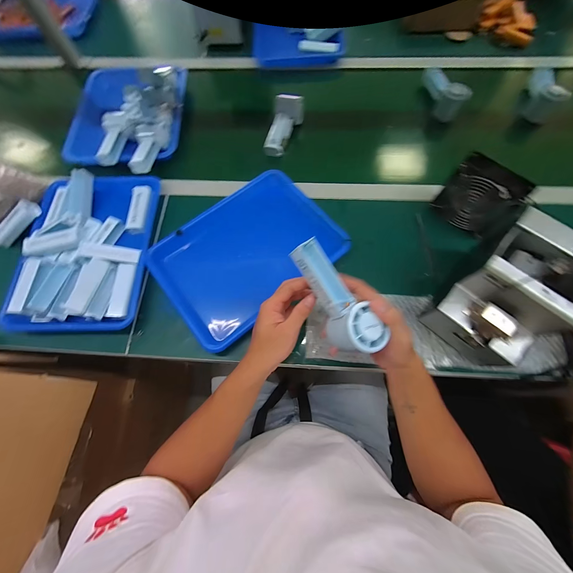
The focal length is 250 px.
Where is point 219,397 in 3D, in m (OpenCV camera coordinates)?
(-0.089, 0.147, 0.335)

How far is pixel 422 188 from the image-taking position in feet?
1.652

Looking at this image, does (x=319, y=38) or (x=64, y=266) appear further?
(x=319, y=38)

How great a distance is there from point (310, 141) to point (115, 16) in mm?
885

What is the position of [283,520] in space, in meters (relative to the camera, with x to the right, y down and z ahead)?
(-0.003, 0.209, 0.227)

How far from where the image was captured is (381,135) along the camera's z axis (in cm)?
75.1

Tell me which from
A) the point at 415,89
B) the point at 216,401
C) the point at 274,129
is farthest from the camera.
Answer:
the point at 415,89

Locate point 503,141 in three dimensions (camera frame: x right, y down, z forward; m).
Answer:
(0.617, -0.411, 0.721)

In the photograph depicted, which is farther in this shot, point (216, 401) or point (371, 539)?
point (216, 401)

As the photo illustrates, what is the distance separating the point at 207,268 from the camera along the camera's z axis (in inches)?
20.53

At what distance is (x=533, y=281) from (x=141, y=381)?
853 mm

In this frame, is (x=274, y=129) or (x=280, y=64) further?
(x=280, y=64)

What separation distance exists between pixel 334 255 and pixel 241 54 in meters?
0.687

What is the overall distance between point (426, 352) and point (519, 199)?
292 millimetres

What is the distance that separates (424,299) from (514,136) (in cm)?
60.5

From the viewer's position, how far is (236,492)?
0.258 metres

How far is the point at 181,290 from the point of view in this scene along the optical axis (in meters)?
0.484

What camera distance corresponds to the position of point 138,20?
961 mm

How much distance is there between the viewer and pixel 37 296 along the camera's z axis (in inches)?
17.27

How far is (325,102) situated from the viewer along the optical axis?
0.748 metres

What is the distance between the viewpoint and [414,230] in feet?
1.705

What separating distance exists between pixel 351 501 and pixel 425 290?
0.367 metres

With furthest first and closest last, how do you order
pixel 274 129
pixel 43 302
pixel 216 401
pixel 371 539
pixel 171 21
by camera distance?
1. pixel 171 21
2. pixel 274 129
3. pixel 43 302
4. pixel 216 401
5. pixel 371 539
